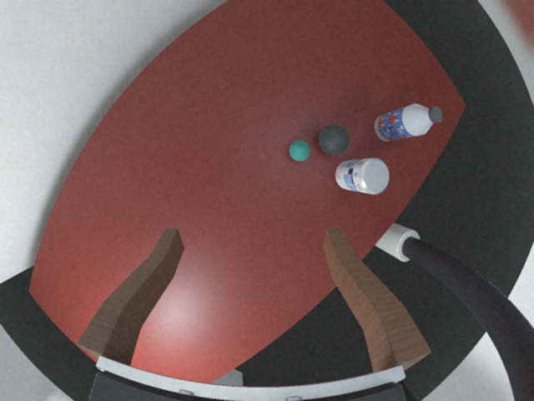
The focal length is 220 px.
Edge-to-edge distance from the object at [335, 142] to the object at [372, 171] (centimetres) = 2.2
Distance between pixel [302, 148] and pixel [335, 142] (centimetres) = 6.7
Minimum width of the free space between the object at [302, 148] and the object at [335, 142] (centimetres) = 2.3
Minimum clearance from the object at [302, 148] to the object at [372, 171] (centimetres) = 7.6
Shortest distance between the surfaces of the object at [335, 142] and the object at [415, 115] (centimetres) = 10.0
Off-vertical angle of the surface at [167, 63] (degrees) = 90
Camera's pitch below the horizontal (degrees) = 81
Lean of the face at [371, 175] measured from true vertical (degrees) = 90
